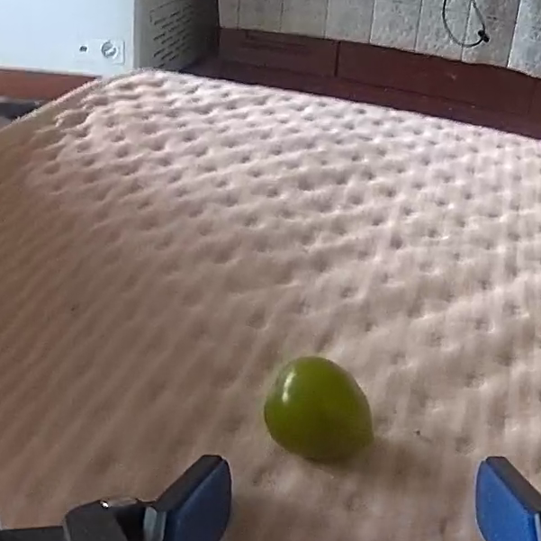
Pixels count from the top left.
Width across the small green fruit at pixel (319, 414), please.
Something like 31 mm.

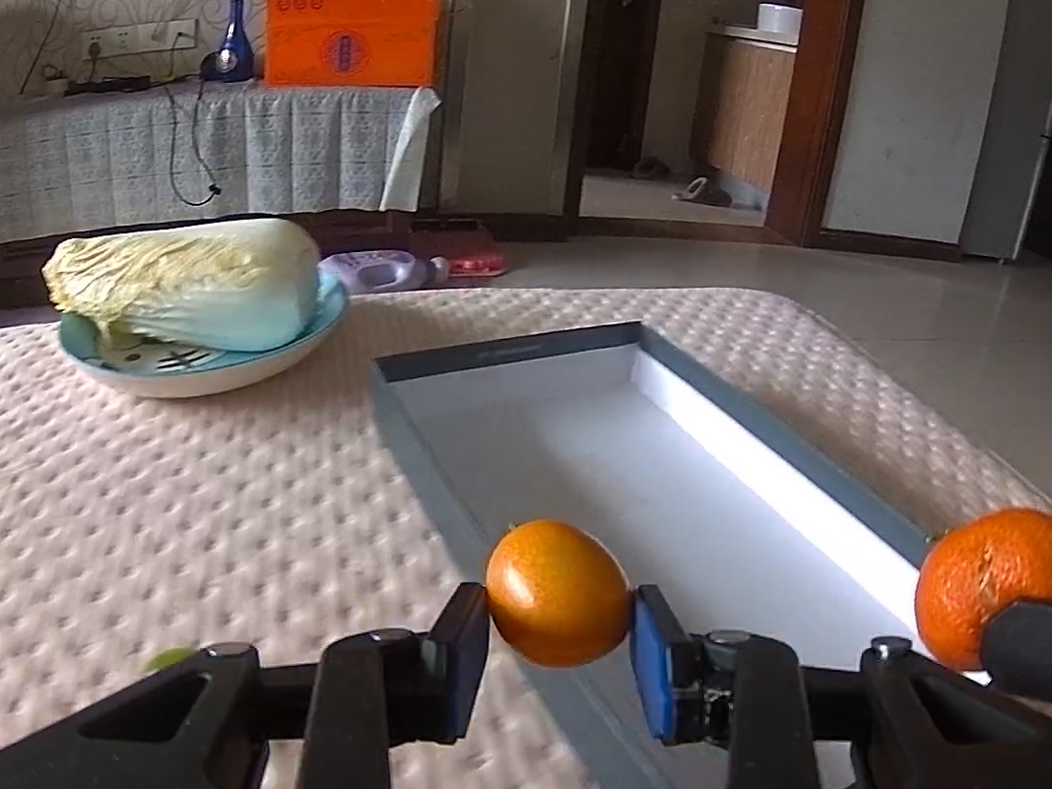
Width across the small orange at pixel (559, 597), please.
Something like 33 mm.

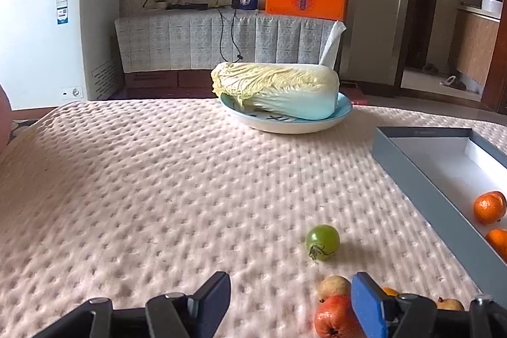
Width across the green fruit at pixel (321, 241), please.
Something like 28 mm.

